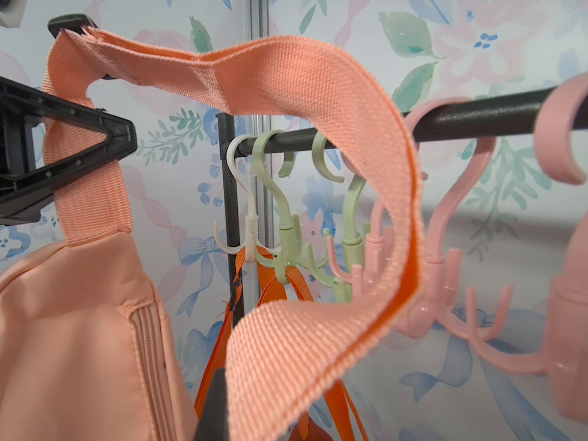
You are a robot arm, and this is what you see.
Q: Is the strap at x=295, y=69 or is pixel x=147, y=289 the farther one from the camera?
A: Pixel x=147, y=289
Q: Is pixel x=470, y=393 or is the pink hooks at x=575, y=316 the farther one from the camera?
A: Pixel x=470, y=393
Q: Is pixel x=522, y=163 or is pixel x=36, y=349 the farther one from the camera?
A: Pixel x=522, y=163
